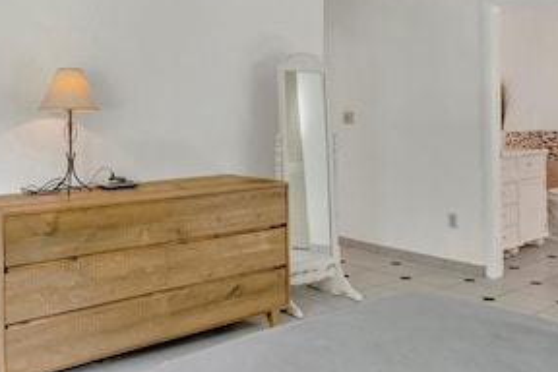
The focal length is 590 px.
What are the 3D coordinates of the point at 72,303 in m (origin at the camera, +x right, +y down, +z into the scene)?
(-0.97, 0.54, 2.74)

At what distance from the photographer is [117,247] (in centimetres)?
288

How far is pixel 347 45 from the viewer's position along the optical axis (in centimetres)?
573

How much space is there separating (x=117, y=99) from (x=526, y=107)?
498 centimetres

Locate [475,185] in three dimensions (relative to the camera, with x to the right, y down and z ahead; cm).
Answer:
(151, -4, 495)

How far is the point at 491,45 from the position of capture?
4762mm

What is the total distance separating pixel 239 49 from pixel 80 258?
6.42 feet

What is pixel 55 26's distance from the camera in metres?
3.09

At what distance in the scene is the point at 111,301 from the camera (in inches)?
114

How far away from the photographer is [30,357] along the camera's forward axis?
8.63 ft

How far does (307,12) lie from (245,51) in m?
0.69

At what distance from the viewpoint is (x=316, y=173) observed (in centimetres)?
444

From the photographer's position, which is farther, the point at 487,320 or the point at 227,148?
the point at 227,148

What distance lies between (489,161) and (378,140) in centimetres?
103

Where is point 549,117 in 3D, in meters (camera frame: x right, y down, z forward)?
(2.86, -0.78, 6.79)

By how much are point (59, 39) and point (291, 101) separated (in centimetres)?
174

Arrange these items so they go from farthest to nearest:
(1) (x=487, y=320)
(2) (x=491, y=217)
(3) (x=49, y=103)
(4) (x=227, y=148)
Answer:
(2) (x=491, y=217) → (4) (x=227, y=148) → (3) (x=49, y=103) → (1) (x=487, y=320)

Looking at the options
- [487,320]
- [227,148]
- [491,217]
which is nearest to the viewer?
[487,320]

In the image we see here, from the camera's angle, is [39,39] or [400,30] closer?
[39,39]

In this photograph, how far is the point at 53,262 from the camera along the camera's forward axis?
265cm

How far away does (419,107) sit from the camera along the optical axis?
5231 mm

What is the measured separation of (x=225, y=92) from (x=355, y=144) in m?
2.07

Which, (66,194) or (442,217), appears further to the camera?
(442,217)
